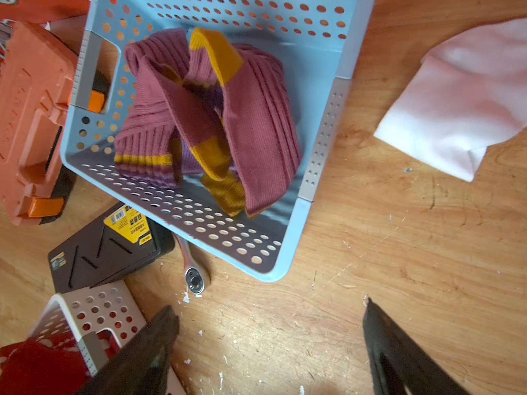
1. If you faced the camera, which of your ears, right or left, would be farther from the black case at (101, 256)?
left
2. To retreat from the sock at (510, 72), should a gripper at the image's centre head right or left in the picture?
left
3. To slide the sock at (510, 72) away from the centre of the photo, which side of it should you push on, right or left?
left
